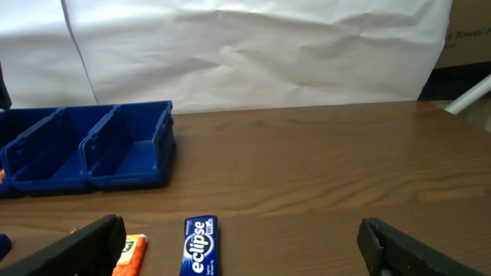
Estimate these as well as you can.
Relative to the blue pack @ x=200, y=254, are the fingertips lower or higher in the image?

Higher.

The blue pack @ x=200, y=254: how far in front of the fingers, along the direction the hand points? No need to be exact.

About 9 cm.

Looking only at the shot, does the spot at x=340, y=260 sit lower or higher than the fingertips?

Lower.

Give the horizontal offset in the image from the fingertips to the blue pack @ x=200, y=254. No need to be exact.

5 cm left.

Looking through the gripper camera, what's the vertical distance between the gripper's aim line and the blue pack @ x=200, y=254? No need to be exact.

15 cm down.

